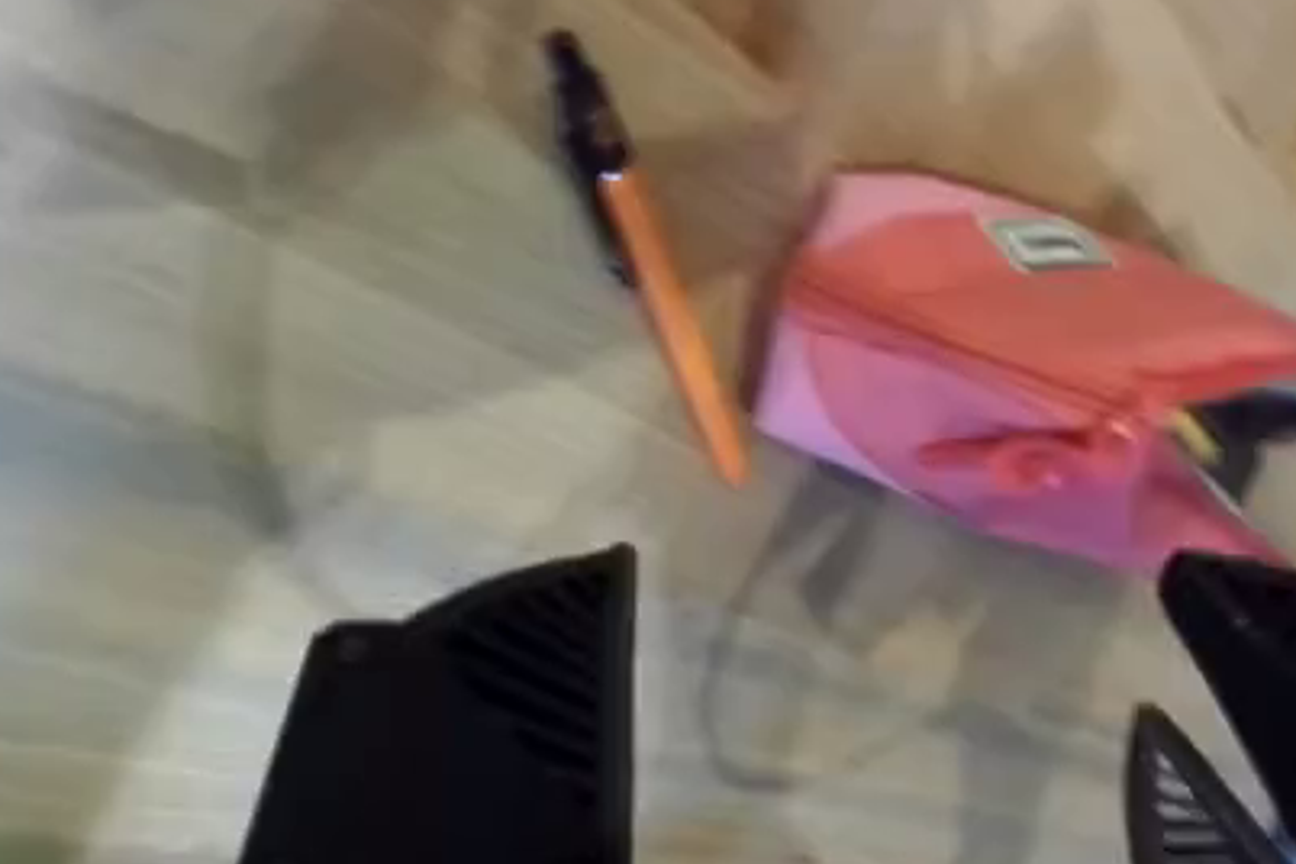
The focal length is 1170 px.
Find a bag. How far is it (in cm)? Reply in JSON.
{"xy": [1036, 362], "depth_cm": 27.4}
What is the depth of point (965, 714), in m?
0.513
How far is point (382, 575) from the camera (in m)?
0.310
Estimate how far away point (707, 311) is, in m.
0.319
